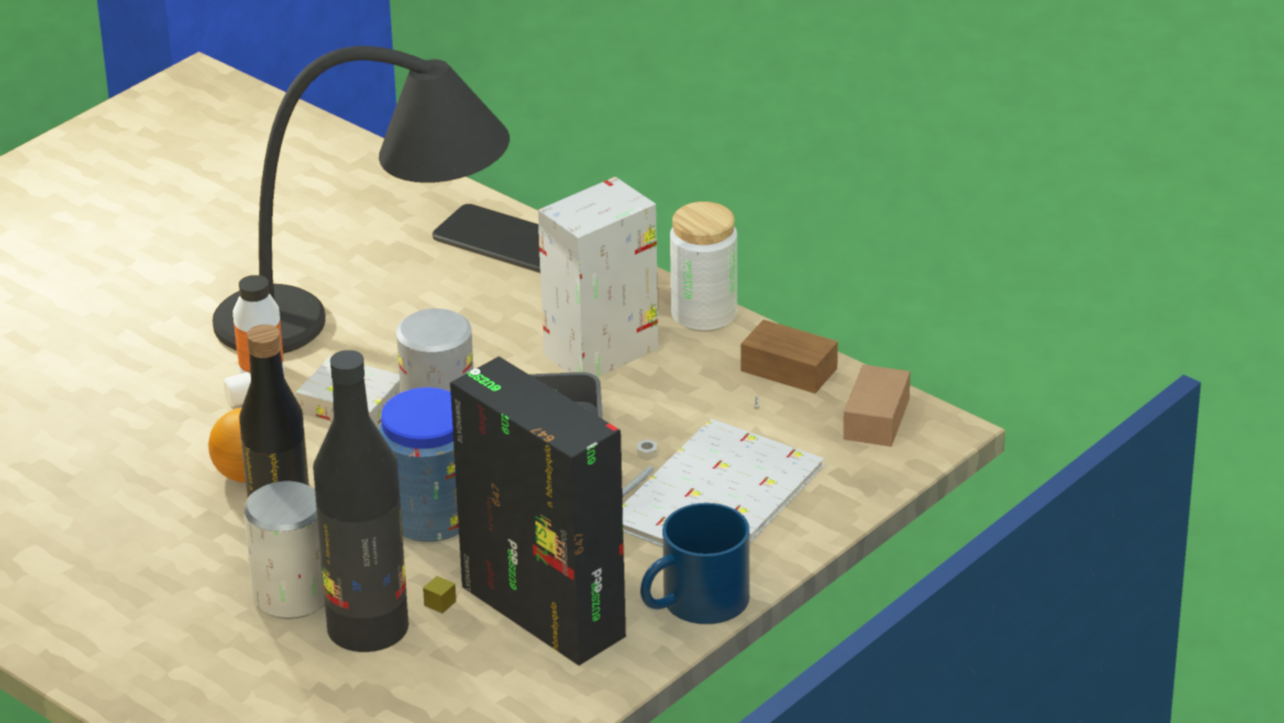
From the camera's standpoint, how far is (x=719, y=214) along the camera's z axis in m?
3.629

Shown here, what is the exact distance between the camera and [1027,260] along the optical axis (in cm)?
522.2

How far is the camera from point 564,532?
3.159m

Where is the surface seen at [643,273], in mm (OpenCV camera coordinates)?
(1, -88, 3581)

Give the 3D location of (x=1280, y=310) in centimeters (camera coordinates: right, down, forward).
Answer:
(91.7, -7.3, 510.4)

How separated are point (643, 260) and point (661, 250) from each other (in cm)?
168.9

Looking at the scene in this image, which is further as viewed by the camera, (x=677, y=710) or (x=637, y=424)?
(x=677, y=710)

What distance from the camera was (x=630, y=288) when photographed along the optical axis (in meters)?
3.579

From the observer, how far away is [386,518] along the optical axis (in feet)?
10.445

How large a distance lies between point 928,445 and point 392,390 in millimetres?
537

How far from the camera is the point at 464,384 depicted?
10.473 ft

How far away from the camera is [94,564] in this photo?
132.71 inches

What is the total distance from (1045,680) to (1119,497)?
185 mm

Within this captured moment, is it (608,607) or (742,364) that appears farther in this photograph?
(742,364)

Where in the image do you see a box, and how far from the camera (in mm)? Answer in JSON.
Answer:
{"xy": [599, 278], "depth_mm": 3543}

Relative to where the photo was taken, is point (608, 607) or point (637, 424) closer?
point (608, 607)

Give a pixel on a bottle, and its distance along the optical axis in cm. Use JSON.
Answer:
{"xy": [359, 520], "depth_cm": 317.0}

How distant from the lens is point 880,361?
5.016m

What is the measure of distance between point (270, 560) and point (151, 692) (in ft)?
0.529
